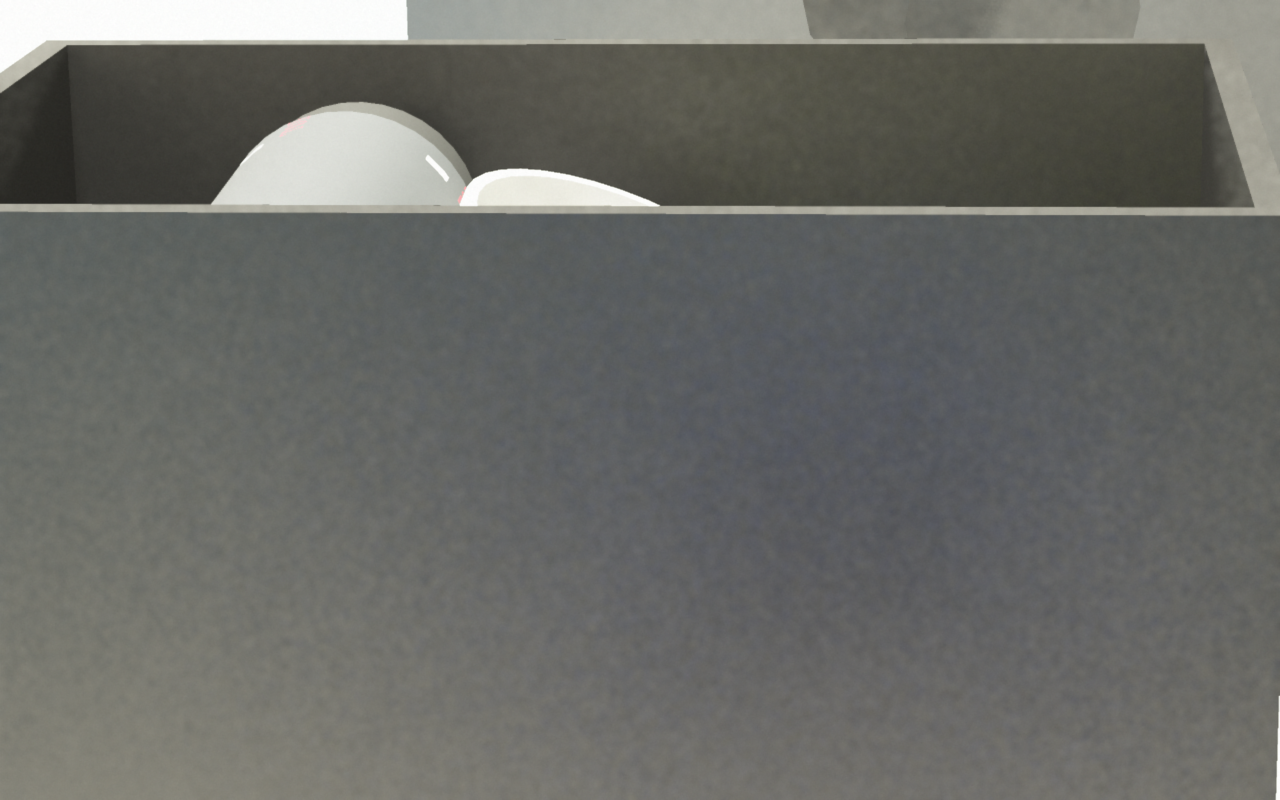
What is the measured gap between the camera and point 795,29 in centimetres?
150.7

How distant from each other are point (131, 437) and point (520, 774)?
4.21 inches

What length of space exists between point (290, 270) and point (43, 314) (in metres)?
0.052

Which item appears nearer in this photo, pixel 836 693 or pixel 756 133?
pixel 836 693

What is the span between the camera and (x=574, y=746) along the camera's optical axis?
2.496 feet

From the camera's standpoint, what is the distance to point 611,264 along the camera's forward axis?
0.732 m

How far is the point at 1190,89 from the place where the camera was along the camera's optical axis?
90.6 cm

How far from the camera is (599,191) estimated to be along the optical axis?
89.2 cm

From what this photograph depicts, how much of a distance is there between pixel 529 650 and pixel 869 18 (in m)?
0.484

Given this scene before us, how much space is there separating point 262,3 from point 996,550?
262.3 centimetres

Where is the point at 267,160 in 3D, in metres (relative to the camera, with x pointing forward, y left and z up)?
(0.852, 0.087, 0.056)

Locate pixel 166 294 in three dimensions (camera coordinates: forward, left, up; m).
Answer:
(0.743, 0.096, 0.021)

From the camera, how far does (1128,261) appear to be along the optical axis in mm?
722

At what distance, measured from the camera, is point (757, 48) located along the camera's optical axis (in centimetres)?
91.3

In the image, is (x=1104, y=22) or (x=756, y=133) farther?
(x=1104, y=22)

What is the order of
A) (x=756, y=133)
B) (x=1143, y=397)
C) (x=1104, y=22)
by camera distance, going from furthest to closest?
(x=1104, y=22) > (x=756, y=133) > (x=1143, y=397)

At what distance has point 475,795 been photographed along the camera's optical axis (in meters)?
0.766

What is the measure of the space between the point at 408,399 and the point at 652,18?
31.23 inches

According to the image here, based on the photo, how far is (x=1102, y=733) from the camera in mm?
749

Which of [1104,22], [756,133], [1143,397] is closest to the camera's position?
[1143,397]

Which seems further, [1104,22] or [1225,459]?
[1104,22]

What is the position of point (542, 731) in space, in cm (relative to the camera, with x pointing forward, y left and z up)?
(76.1, 2.0, -6.9)

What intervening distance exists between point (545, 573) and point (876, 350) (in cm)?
8.3
